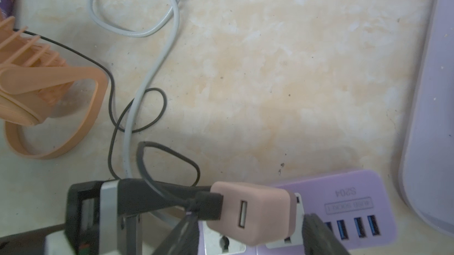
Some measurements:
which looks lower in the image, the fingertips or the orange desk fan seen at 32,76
The fingertips
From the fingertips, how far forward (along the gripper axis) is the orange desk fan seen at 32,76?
9.5 centimetres
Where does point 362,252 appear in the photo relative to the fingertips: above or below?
Below
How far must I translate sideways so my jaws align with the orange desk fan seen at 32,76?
Left by 19.6 centimetres
